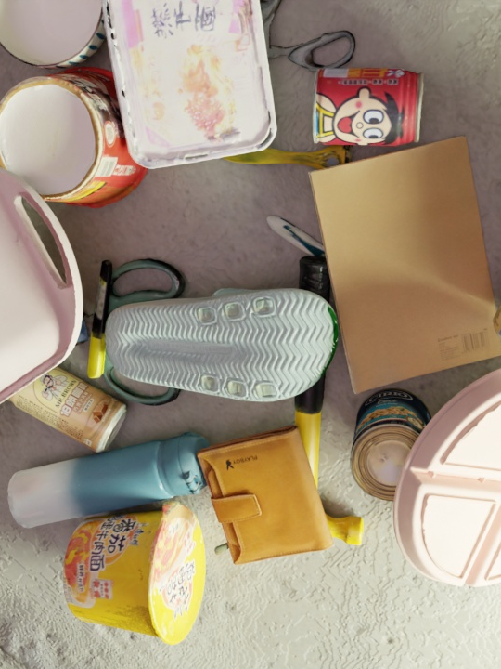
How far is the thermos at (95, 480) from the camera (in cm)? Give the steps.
Edges: (8, 504), (198, 461)
Physical size across the line of sight ≈ 20.7 cm
Size in the image = √((198 − 8)² + (504 − 461)²) = 195 px
Focal length ≈ 850 px
Depth = focal length × physical size / size in the image = 850 × 20.7 / 195 = 90.2 cm
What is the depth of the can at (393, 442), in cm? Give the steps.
Edges: (411, 392), (365, 492)
Physical size across the line of sight ≈ 10.4 cm
Size in the image = √((411 − 365)² + (492 − 392)²) = 110 px
Depth = focal length × physical size / size in the image = 850 × 10.4 / 110 = 80.4 cm
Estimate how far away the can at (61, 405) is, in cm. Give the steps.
Edges: (29, 383), (117, 433)
Physical size across the line of sight ≈ 10.6 cm
Size in the image = √((117 − 29)² + (433 − 383)²) = 101 px
Depth = focal length × physical size / size in the image = 850 × 10.6 / 101 = 89.2 cm
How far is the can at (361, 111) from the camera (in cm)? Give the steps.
Edges: (313, 108), (421, 108)
Physical size across the line of sight ≈ 9.6 cm
Size in the image = 421 − 313 = 108 px
Depth = focal length × physical size / size in the image = 850 × 9.6 / 108 = 75.6 cm
